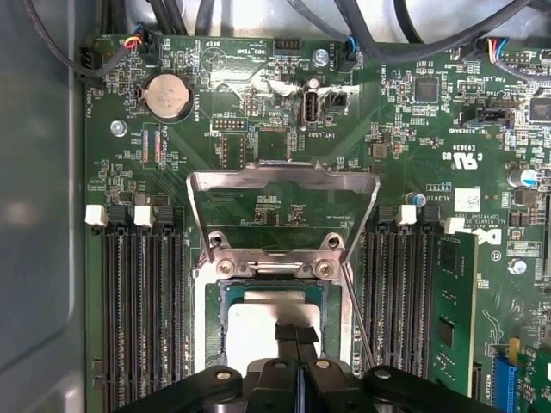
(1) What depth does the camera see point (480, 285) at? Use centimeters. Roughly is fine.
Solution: Estimated at 17cm.
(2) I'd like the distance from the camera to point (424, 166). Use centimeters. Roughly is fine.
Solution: Around 17cm.
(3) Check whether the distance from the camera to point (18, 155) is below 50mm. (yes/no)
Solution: No.
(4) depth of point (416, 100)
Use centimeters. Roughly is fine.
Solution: 16cm, roughly.
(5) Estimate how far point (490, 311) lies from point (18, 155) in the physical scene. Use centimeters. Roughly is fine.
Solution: I get 22cm.
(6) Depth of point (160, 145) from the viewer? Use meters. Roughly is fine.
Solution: It's roughly 0.16m from the lens.
